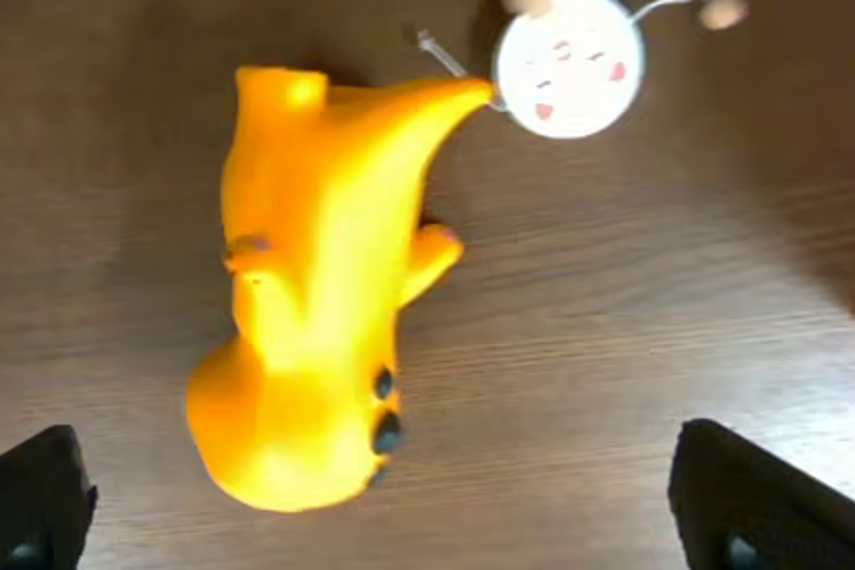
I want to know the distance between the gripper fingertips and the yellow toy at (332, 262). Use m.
Close to 0.089 m.
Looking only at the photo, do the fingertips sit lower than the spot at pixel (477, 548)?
No.
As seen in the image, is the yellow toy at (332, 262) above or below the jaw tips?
The yellow toy at (332, 262) appears above the jaw tips in the image.
